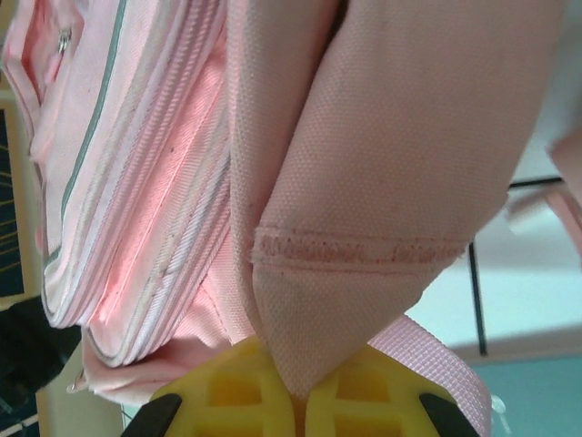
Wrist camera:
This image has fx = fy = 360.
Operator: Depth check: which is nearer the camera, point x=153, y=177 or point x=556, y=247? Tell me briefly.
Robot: Pretty sure it's point x=153, y=177.
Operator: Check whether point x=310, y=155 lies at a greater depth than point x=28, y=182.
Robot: no
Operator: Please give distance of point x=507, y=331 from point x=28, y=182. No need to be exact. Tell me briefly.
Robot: Roughly 70 centimeters in a straight line.
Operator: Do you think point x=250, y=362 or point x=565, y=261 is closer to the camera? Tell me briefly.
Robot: Going with point x=250, y=362.
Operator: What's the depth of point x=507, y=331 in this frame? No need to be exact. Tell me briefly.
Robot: Looks like 19 centimeters.
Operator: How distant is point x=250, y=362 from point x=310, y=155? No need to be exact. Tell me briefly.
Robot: About 4 centimeters apart.
